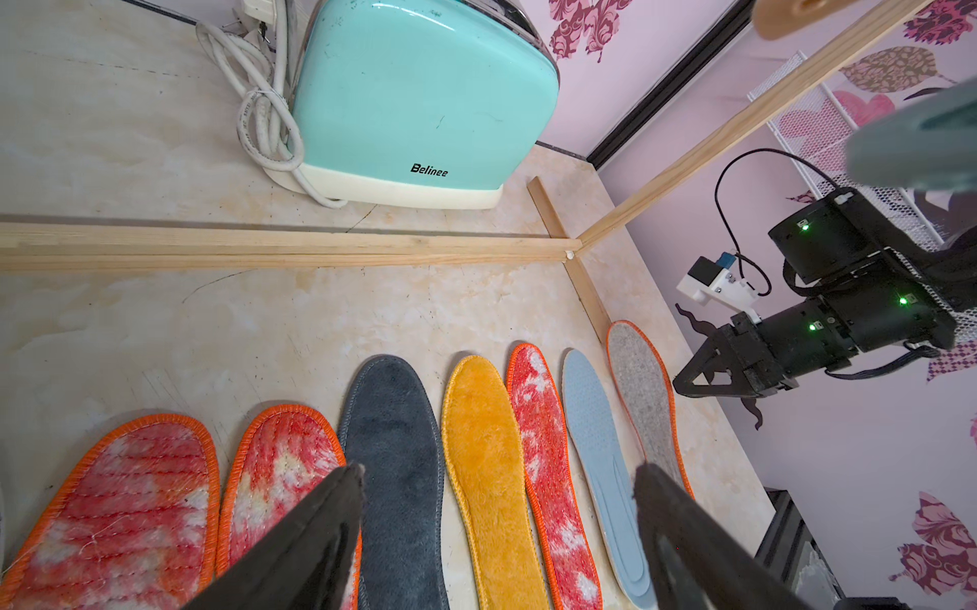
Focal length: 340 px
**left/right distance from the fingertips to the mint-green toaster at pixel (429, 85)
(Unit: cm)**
5.0 centimetres left, approximately.

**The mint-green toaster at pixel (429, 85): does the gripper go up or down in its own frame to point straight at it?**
Go up.

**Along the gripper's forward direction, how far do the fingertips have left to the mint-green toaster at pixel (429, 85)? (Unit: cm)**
25.1 centimetres ahead.

